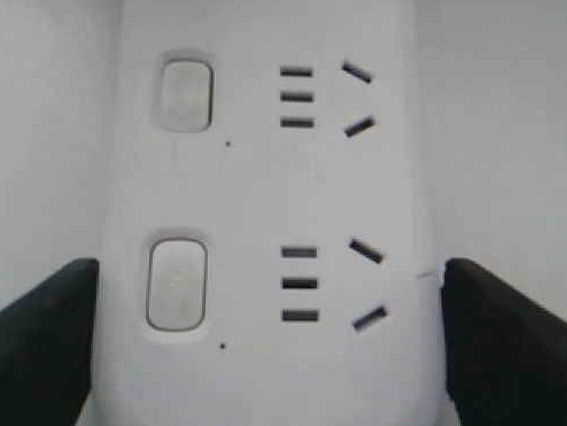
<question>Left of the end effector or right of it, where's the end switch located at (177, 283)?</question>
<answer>left</answer>
